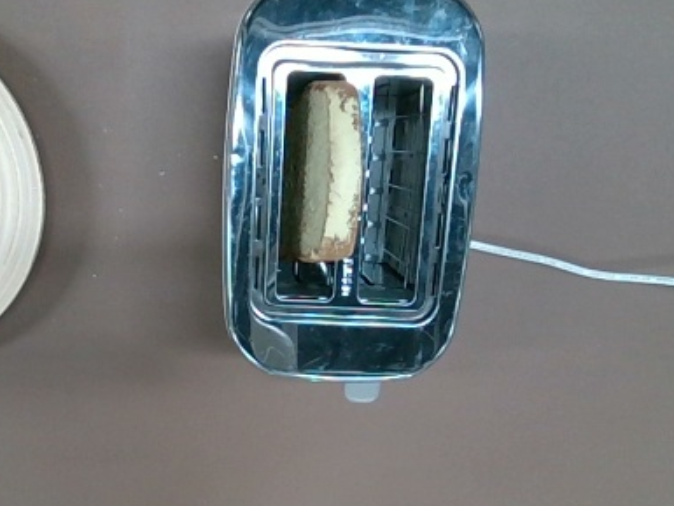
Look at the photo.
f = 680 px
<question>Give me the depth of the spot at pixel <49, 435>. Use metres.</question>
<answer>0.601 metres</answer>
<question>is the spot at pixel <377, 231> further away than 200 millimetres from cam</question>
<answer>yes</answer>
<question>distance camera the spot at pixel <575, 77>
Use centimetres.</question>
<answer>60.9 centimetres</answer>
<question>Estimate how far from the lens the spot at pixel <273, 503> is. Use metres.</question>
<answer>0.638 metres</answer>
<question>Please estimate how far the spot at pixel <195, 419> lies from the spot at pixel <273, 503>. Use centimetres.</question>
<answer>11.4 centimetres</answer>
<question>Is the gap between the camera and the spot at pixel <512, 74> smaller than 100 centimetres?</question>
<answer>yes</answer>
